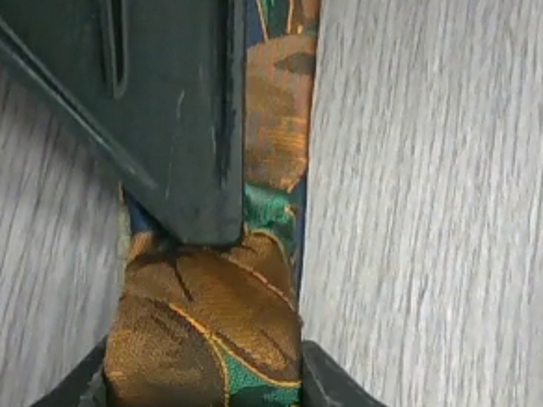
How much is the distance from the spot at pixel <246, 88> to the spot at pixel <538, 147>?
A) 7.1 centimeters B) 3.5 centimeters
A
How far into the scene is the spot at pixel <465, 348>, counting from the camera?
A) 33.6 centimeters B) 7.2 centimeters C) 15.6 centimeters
C
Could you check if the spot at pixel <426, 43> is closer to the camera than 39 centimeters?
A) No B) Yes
B
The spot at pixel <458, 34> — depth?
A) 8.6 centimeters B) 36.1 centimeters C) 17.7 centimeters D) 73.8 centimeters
C
